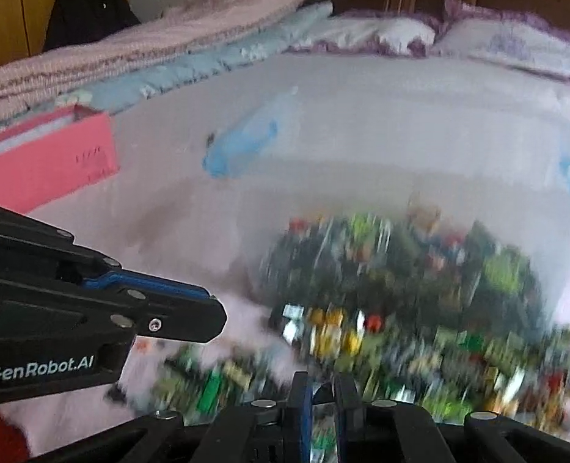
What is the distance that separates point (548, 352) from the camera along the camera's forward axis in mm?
290

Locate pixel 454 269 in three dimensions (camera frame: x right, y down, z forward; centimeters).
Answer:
(11.6, 2.5, 29.8)

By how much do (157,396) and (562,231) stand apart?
0.297m

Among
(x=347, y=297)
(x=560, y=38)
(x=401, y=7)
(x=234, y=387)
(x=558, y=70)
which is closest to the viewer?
(x=234, y=387)

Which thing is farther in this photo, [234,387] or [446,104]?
[446,104]

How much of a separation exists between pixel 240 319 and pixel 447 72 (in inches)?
44.84

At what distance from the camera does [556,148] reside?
363 mm

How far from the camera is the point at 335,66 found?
1312 millimetres

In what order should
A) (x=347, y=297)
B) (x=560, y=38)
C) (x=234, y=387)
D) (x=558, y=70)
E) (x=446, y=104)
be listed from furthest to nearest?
(x=560, y=38), (x=558, y=70), (x=446, y=104), (x=347, y=297), (x=234, y=387)

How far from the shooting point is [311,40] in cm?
164.5

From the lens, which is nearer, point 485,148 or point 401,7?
point 485,148

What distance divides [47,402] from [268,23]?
5.375 ft

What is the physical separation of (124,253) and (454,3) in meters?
1.747

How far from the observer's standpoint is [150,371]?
319 millimetres

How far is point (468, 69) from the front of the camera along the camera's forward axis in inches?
50.01

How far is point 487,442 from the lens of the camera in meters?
0.071

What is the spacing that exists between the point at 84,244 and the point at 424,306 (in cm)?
37.1

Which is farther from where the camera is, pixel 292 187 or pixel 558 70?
pixel 558 70

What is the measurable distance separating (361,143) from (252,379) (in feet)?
0.845

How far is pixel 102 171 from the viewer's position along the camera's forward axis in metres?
0.639

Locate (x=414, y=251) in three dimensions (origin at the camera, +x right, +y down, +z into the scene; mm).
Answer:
(88, 13, 301)

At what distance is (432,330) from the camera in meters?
0.322

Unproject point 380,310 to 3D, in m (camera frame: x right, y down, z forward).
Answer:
(0.072, 0.059, 0.334)
